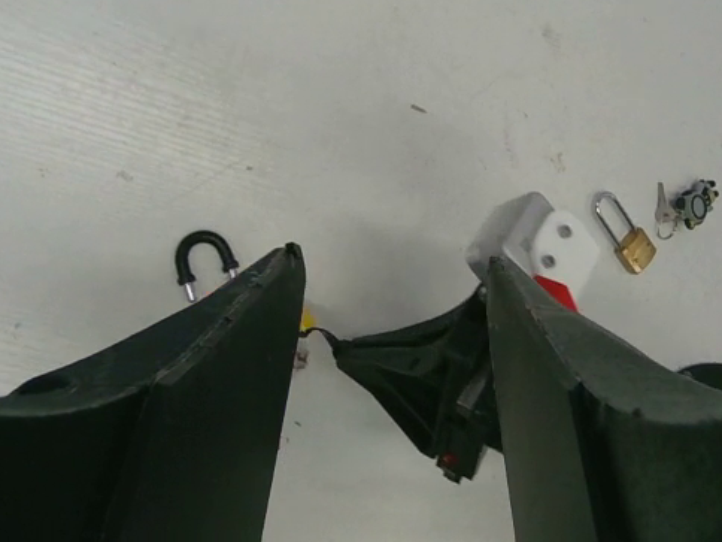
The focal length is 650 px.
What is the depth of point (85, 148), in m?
0.364
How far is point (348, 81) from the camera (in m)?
0.431
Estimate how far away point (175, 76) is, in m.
0.384
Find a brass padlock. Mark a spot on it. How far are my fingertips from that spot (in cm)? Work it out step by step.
Where the fingertips would meet: pixel (392, 265), depth ≈ 14.9 cm
Brass padlock: pixel (634, 247), depth ≈ 52.8 cm
Forward = object depth − fingertip depth = 52.8 − 14.9 = 37.9 cm
Right of the fingertips ≈ 18.6 cm
Down from the fingertips ≈ 2.8 cm
Distance = √(forward² + right² + down²) = √(37.9² + 18.6² + 2.8²) = 42.3 cm
